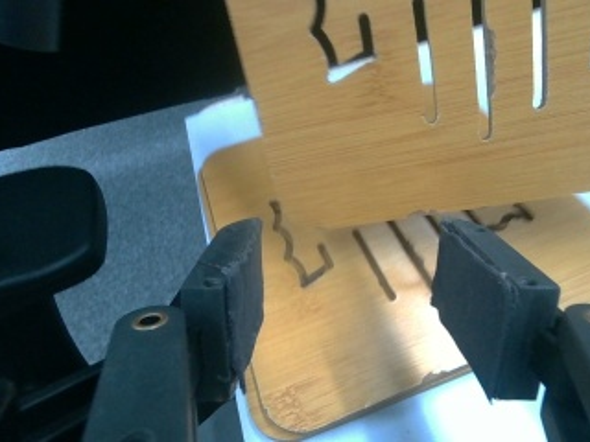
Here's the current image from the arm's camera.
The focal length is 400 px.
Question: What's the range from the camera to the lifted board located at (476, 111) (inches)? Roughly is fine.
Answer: Approx. 4 in

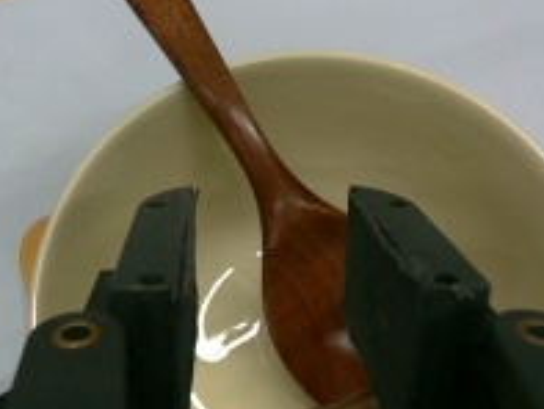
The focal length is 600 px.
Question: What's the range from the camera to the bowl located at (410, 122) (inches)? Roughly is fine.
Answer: Approx. 6 in

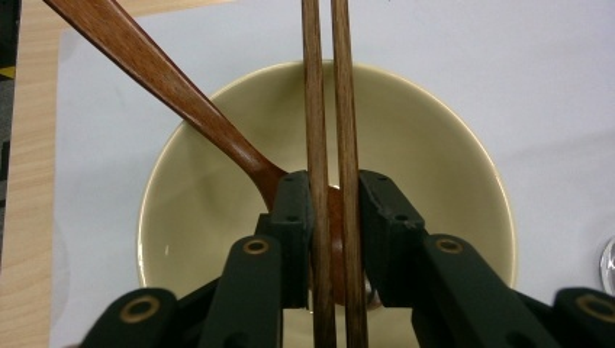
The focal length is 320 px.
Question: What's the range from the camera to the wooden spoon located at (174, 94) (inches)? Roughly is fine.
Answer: Approx. 4 in

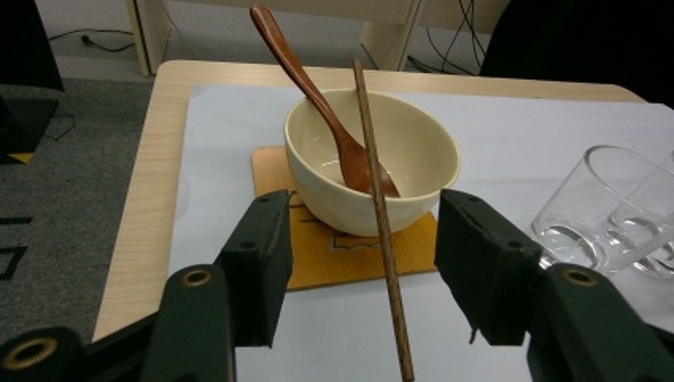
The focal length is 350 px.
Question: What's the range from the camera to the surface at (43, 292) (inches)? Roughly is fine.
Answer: Approx. 32 in

